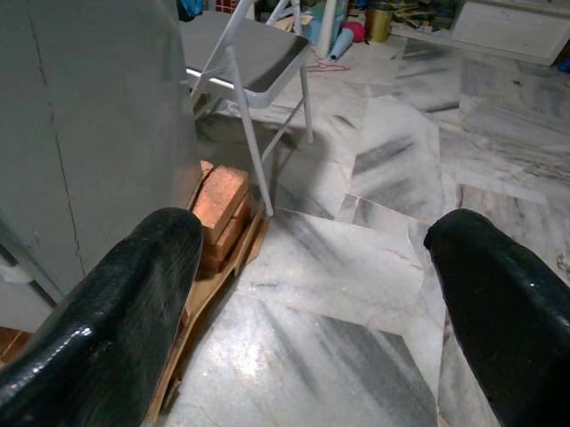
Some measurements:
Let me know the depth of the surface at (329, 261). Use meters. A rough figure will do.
0.99m
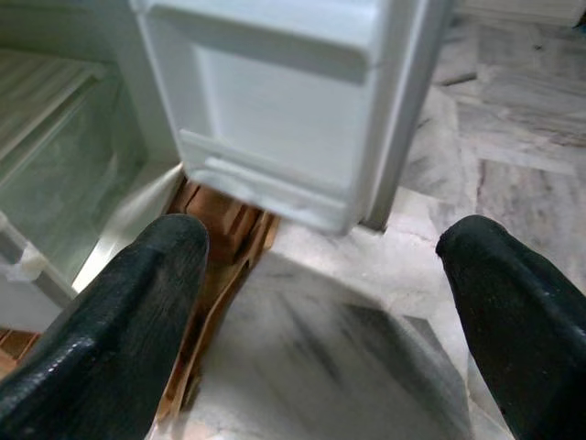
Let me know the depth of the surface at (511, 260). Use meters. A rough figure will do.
0.07m
